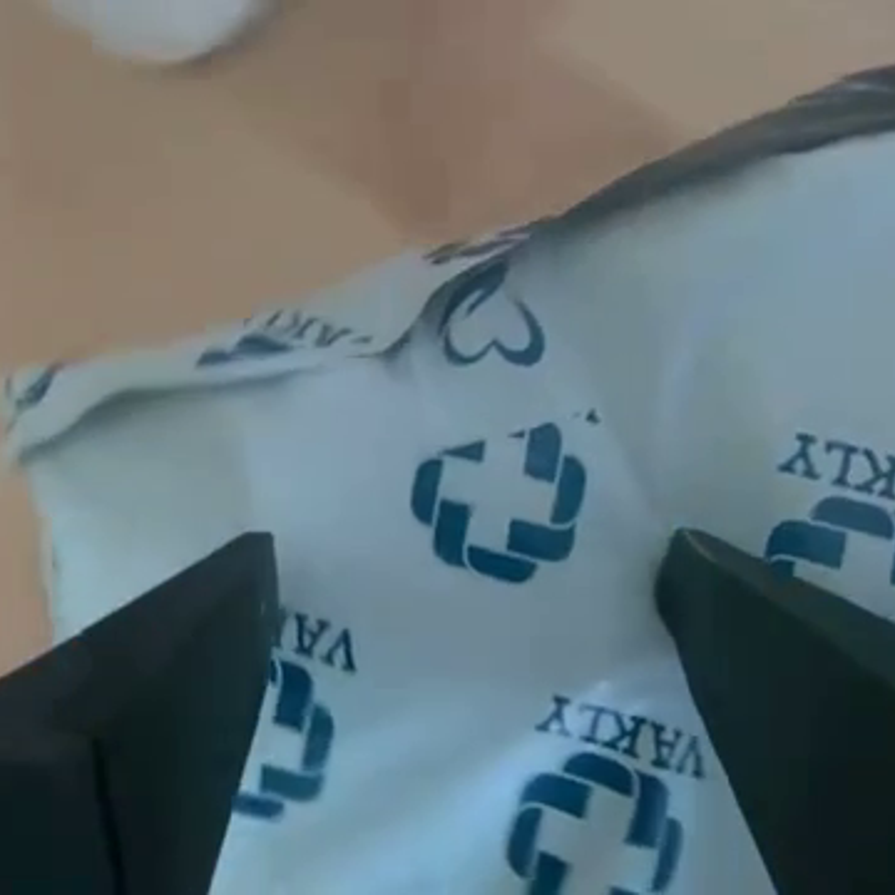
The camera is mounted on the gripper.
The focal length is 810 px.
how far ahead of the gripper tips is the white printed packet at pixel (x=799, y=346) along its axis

1.2cm

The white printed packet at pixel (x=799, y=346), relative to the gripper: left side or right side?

Right

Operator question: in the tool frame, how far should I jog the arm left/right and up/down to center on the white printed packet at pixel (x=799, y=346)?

4.2cm to the right, 3.0cm up

